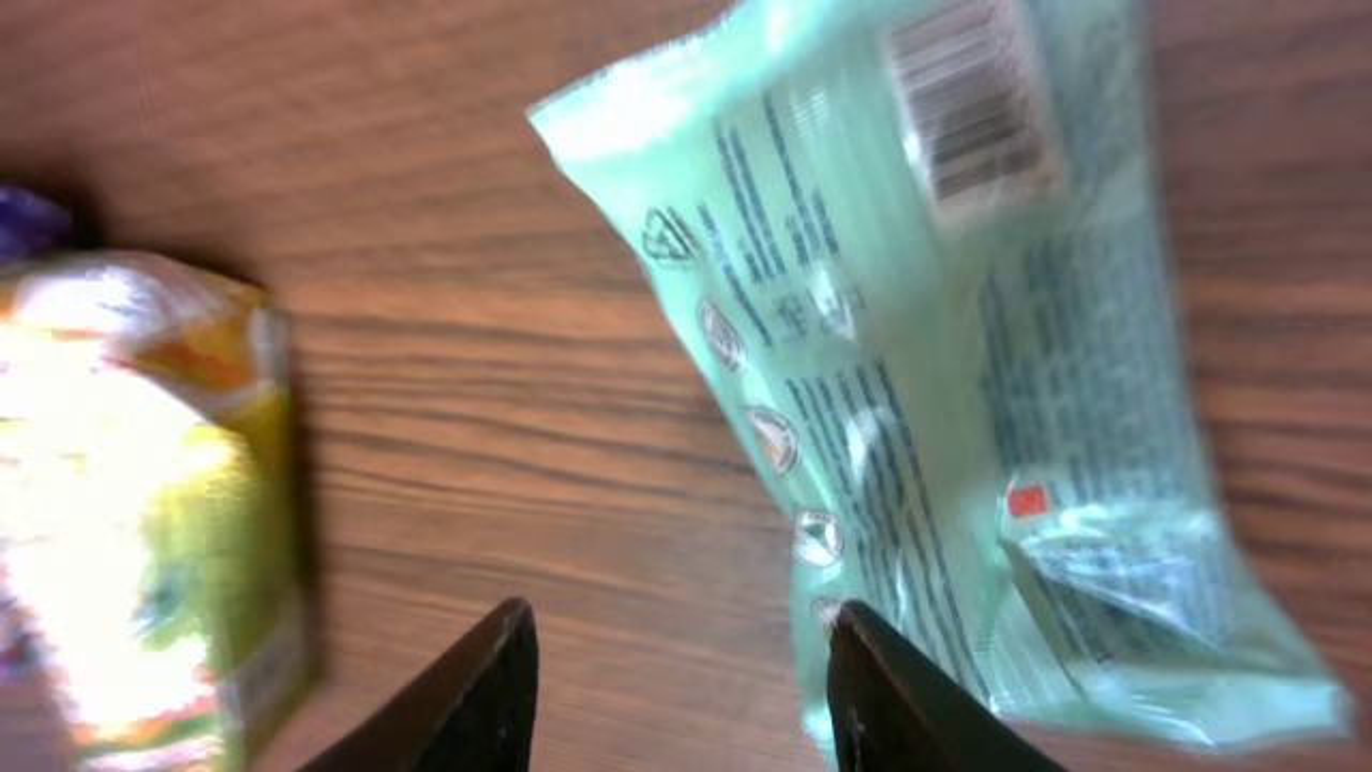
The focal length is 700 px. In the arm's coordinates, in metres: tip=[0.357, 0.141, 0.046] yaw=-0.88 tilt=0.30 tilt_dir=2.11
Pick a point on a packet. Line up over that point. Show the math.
Packet: at (860, 164)
Where the gripper would land: (753, 467)
Error right in the image ≈ 0.015 m
Error up in the image ≈ 0.059 m
Image right, in the arm's axes = (cos(yaw), sin(yaw)) = (cos(-0.88), sin(-0.88)) = (0.637, -0.771)
Image up, in the arm's axes = (-sin(yaw), cos(yaw)) = (0.771, 0.637)
Move = error right · image right + error up · image up = 0.015 · (0.637, -0.771) + 0.059 · (0.771, 0.637) = (0.055, 0.026) m
Target = tip + move = (0.357, 0.141) + (0.055, 0.026) = (0.412, 0.167) m
Length of the move = √(0.055² + 0.026²) = 0.061 m
Lined up before the move (within 0.02 m)? 0.061 ≥ 0.02, so no
